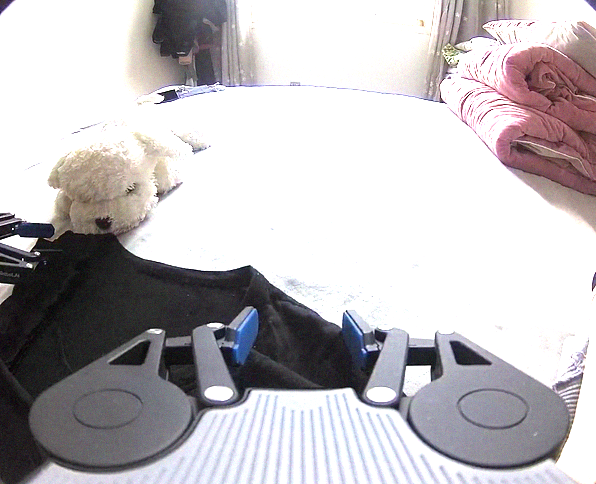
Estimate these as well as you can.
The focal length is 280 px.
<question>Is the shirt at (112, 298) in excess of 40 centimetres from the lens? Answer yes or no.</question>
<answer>no</answer>
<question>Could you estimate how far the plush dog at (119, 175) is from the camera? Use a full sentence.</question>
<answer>The distance between the camera and the plush dog at (119, 175) comes out to 23.0 centimetres.</answer>
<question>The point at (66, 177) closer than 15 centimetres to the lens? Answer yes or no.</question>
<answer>no</answer>
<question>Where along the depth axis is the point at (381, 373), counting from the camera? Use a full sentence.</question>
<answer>Measured from the camera, the point at (381, 373) is 6.5 centimetres away.</answer>
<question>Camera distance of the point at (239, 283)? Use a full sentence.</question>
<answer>The distance between the lens and the point at (239, 283) is 20.3 centimetres.</answer>
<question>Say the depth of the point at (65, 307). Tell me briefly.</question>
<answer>The depth at the point at (65, 307) is 17.3 centimetres.</answer>
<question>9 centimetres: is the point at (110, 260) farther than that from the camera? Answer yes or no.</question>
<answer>yes</answer>
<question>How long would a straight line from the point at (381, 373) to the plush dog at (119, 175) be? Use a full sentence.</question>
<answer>The Euclidean distance from the point at (381, 373) to the plush dog at (119, 175) measures 28.2 centimetres.</answer>
